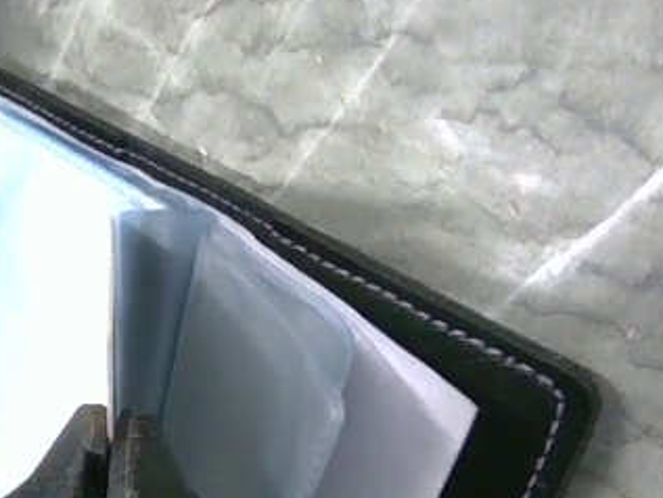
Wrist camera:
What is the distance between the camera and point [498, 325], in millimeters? 134 millimeters or so.
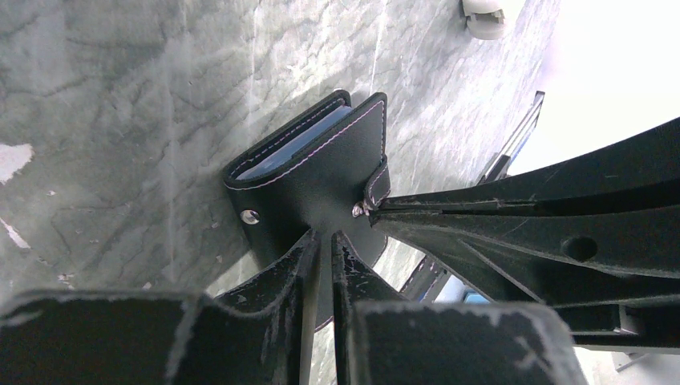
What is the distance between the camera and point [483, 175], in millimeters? 453 millimeters or so.
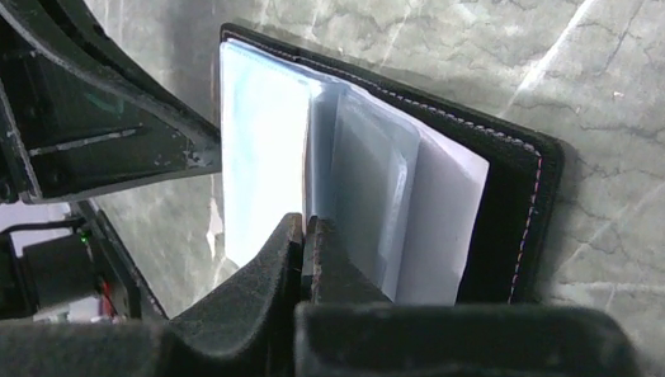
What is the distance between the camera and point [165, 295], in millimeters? 400 millimeters or so.
